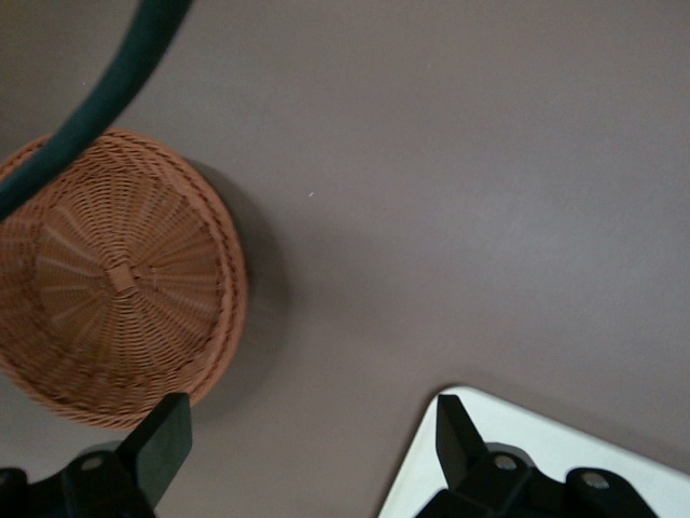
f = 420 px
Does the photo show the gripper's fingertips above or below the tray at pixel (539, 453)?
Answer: above
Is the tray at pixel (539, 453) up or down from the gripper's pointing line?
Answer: down
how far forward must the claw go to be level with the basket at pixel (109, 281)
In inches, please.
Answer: approximately 11.0 inches
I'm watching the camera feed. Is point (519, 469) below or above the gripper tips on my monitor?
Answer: below
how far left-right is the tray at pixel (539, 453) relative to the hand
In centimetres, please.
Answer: right: 20.7 centimetres
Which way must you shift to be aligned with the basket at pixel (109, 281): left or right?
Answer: left
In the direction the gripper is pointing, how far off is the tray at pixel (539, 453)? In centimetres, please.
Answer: approximately 22.9 centimetres
